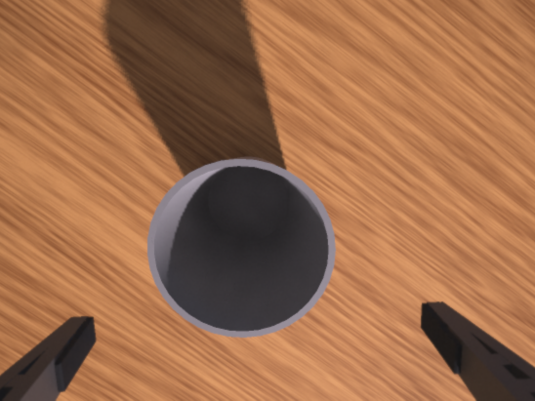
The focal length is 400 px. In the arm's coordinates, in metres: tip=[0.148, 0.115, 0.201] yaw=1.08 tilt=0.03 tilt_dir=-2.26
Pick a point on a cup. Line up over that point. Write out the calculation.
Cup: pixel (241, 248)
Going straight down, the gripper lands at: (261, 192)
Gap right in the image ≈ -0.013 m
Gap up in the image ≈ -0.032 m
Image right, in the arm's axes = (cos(yaw), sin(yaw)) = (cos(1.08), sin(1.08)) = (0.471, 0.882)
Image up, in the arm's axes = (-sin(yaw), cos(yaw)) = (-0.882, 0.471)
Move = gap right * image right + gap up * image up = -0.013 * (0.471, 0.882) + (-0.032) * (-0.882, 0.471) = (0.022, -0.027) m
Goal = tip + move = (0.148, 0.115) + (0.022, -0.027) = (0.170, 0.088) m
Distance to move = sqrt(0.022^2 + (-0.027)^2) = 0.035 m
Lined up before the move (within 0.02 m)? 0.035 >= 0.02, so no
